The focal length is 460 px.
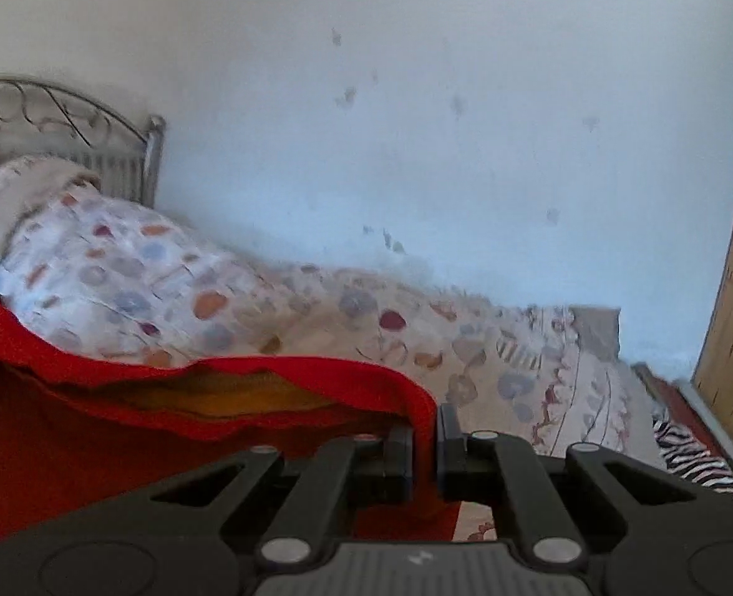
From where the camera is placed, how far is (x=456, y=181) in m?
1.48

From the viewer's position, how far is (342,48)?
5.064 ft

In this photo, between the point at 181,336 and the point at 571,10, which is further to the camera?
the point at 571,10

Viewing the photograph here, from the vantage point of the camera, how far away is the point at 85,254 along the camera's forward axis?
78.1cm

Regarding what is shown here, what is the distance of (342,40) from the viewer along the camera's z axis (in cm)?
153.9

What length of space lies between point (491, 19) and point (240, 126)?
1.05 m

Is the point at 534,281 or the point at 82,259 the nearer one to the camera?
the point at 82,259

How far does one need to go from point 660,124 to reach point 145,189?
2087 millimetres

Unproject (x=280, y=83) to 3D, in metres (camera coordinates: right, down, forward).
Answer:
(-0.355, -0.832, 1.654)

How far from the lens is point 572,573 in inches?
1.89

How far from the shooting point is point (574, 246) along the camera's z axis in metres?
1.36

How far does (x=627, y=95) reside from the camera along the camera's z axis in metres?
1.21

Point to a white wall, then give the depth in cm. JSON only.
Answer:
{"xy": [449, 90], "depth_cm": 143.1}

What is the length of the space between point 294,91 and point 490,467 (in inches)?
70.19

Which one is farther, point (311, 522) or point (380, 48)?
point (380, 48)

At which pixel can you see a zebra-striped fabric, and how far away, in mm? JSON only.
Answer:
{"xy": [697, 459], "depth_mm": 605}

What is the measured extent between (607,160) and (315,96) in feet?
3.49

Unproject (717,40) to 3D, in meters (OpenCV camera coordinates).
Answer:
(1.146, -0.893, 1.032)

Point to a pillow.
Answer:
(24,190)

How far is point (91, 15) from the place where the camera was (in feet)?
4.44

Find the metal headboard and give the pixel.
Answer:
[43, 120]
